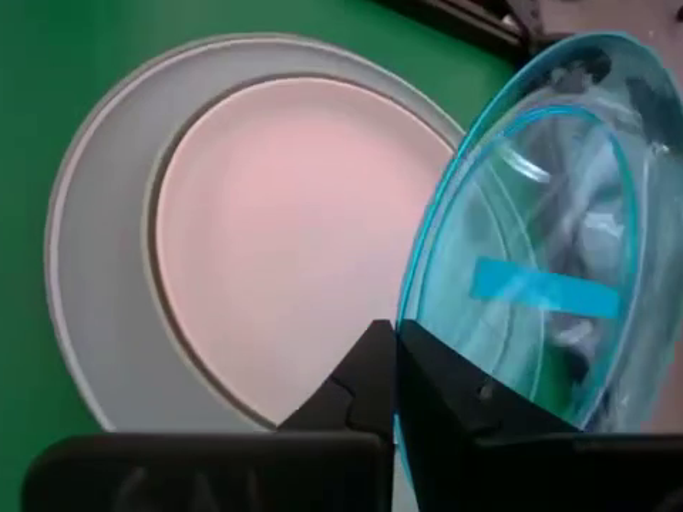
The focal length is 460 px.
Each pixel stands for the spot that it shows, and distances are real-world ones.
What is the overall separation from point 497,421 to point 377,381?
0.019 meters

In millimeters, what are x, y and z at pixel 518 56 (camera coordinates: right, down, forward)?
(148, -166, 382)

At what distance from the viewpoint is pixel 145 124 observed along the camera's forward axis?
20.2 cm

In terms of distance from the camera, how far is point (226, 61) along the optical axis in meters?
0.230

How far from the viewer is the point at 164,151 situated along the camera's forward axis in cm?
20.2

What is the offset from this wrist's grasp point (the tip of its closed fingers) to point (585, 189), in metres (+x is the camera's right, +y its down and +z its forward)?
(0.067, -0.040, 0.039)

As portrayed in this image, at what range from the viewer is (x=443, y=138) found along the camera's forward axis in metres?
0.280

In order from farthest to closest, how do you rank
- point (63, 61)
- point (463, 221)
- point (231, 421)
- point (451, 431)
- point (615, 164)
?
point (63, 61), point (231, 421), point (615, 164), point (463, 221), point (451, 431)

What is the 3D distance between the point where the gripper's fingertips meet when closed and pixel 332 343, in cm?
11.6

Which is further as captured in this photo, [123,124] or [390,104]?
[390,104]

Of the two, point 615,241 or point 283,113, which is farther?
point 283,113

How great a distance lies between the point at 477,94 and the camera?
13.90 inches

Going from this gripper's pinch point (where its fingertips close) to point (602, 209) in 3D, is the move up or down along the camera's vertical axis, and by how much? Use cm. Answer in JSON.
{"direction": "up", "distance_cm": 3.4}

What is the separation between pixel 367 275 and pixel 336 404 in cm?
18.2

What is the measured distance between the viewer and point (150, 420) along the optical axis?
6.75 inches

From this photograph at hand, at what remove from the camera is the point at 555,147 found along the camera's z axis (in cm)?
14.1

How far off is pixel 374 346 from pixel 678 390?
2.122 m

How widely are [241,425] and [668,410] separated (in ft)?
6.503

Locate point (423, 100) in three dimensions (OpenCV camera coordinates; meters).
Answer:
(0.053, -0.100, 0.296)

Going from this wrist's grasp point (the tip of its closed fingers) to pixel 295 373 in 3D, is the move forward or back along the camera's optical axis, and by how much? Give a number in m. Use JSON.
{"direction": "forward", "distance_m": 0.097}

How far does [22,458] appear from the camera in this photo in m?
0.167

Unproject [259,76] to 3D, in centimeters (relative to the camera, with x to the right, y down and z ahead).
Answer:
(-4.2, -9.3, 23.8)

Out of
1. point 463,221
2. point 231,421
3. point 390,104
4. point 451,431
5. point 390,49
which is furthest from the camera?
point 390,49

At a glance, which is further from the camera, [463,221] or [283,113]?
[283,113]

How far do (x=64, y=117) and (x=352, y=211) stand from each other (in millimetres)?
145

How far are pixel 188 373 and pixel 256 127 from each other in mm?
124

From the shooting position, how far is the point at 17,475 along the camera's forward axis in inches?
6.50
